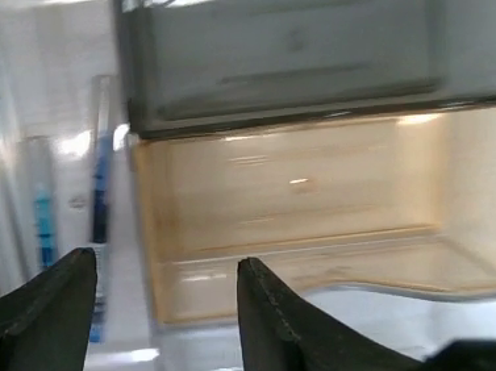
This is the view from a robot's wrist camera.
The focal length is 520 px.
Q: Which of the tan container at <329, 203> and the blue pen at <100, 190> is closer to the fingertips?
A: The blue pen.
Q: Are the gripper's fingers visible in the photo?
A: Yes, they are.
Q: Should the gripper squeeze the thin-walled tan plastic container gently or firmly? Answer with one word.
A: Gently
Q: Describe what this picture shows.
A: A robot's black gripper fingers are over clear plastic containers, one tan and one dark grey, with slim blue pen-like items lying on the left.
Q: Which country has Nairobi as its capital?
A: Nairobi is the capital of Kenya.
